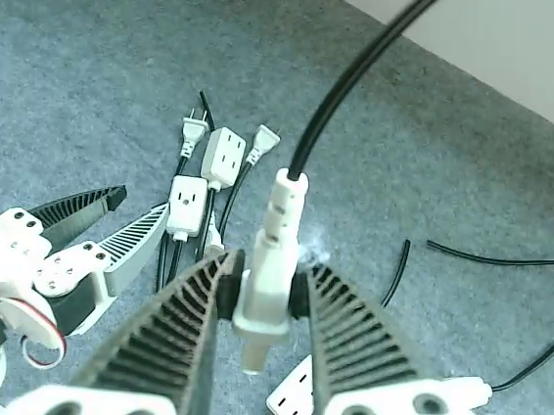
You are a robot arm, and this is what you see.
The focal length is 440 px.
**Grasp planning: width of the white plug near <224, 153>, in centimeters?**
Approximately 3.3 cm.

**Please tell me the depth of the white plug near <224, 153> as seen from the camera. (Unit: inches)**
Approximately 15.6 in.

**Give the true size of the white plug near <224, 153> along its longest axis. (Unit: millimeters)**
Approximately 57 mm.

